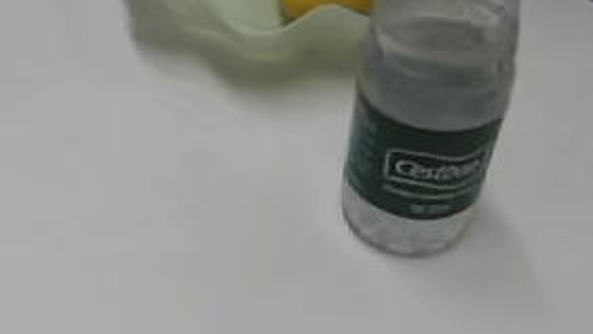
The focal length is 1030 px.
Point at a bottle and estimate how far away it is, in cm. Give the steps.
Location: (435, 75)
Opposite edges: (365, 40), (514, 70)
Span in pixels = √((514 − 365)² + (70 − 40)²) = 152 px
Actual span ≈ 5.7 cm
Distance = focal length × actual span ÷ span in pixels = 1030 × 5.7 ÷ 152 = 38.6 cm
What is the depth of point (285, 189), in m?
0.484
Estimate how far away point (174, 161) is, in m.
0.495
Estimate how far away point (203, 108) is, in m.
0.523
